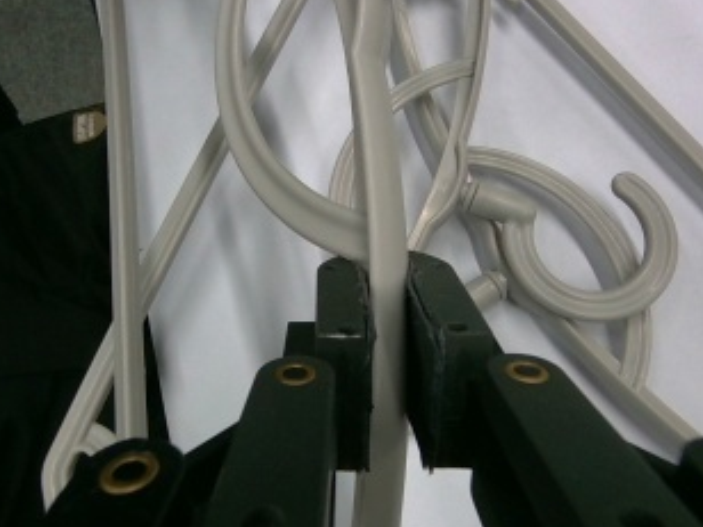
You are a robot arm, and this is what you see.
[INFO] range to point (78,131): 32.4 centimeters.
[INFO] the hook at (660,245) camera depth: 18.8 centimeters.
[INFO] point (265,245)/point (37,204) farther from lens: Point (37,204).
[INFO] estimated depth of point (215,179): 22.1 centimeters.
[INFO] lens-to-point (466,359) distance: 7.8 centimeters.
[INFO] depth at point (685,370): 19.2 centimeters.
